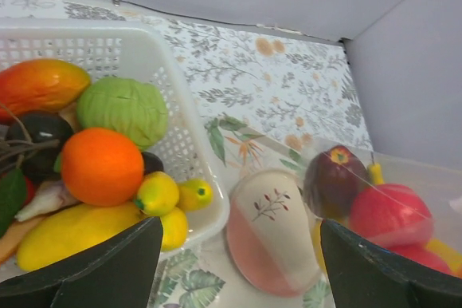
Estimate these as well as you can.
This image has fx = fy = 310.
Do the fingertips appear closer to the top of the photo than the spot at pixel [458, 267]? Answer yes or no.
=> Yes.
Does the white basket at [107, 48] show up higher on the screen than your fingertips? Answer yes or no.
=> Yes.
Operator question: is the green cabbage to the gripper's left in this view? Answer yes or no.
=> yes
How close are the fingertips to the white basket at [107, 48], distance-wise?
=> 320 mm in a straight line.
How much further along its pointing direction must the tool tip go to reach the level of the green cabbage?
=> Estimated 185 mm.
